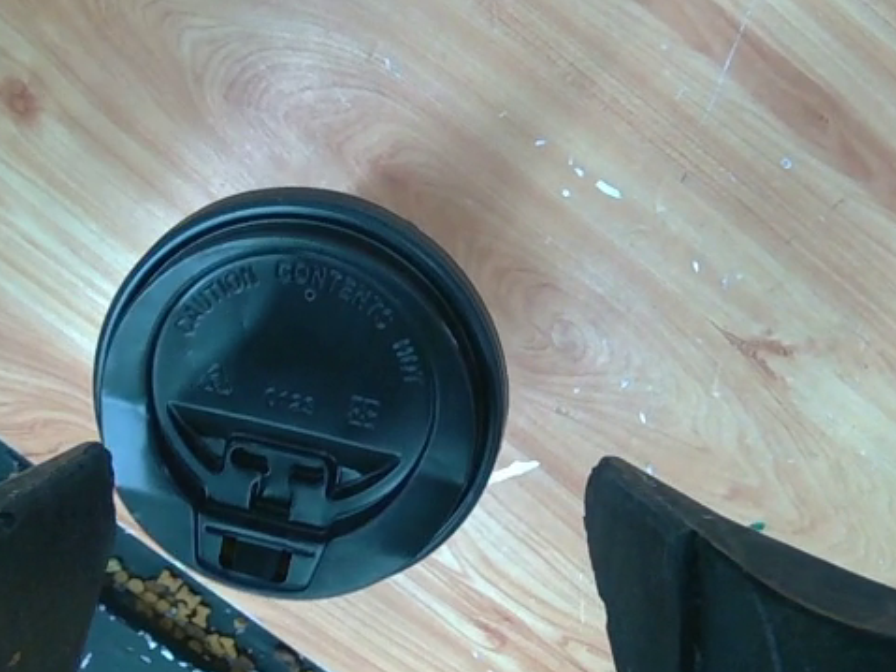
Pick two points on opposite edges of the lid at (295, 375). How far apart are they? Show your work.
Physical size ≈ 8.5 cm
Opposite edges: (240, 195), (361, 586)
Apparent size = √((361 − 240)² + (586 − 195)²) = 409 px
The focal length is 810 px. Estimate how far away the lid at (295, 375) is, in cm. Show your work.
Depth = focal length × physical size ÷ apparent size = 810 × 8.5 ÷ 409 = 16.8 cm
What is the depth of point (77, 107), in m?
0.268
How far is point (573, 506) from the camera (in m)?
0.291
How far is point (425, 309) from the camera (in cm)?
15.4
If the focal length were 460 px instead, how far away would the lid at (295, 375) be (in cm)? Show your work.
Depth = focal length × physical size ÷ apparent size = 460 × 8.5 ÷ 409 = 9.6 cm
